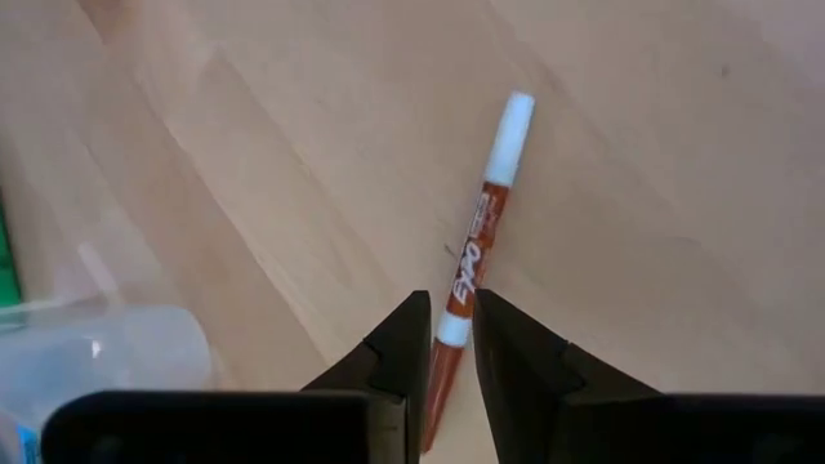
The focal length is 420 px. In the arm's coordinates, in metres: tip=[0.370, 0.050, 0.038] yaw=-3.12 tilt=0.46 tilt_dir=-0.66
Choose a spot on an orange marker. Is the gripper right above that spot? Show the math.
Orange marker: pixel (476, 263)
Spot straight below the gripper: (485, 284)
Offset right in the image ≈ -0.003 m
Offset up in the image ≈ 0.008 m
Image right, in the arm's axes = (cos(yaw), sin(yaw)) = (cos(-3.12), sin(-3.12)) = (-1.000, -0.022)
Image up, in the arm's axes = (-sin(yaw), cos(yaw)) = (0.022, -1.000)
Move = offset right × image right + offset up × image up = -0.003 × (-1.000, -0.022) + 0.008 × (0.022, -1.000) = (0.003, -0.008) m
Target = tip + move = (0.370, 0.050) + (0.003, -0.008) = (0.373, 0.042) m
Distance to move = √(0.003² + (-0.008)²) = 0.009 m
Lined up (within 0.02 m)? 0.009 < 0.02, so yes
